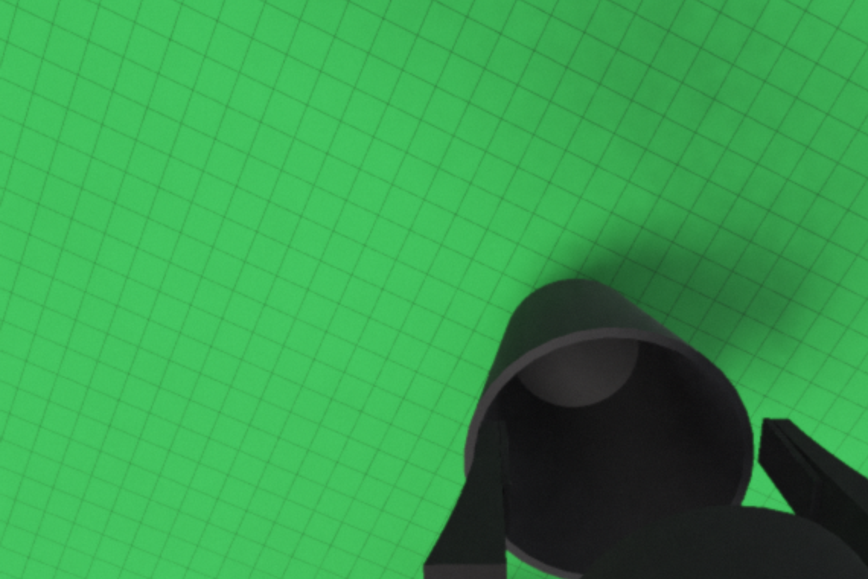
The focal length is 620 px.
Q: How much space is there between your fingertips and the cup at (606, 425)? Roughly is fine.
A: 3 inches
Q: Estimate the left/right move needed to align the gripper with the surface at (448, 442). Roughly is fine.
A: Left by 2 inches
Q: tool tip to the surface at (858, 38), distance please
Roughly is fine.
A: 7 inches
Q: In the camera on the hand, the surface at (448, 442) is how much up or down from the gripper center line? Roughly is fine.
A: Down by 2 inches
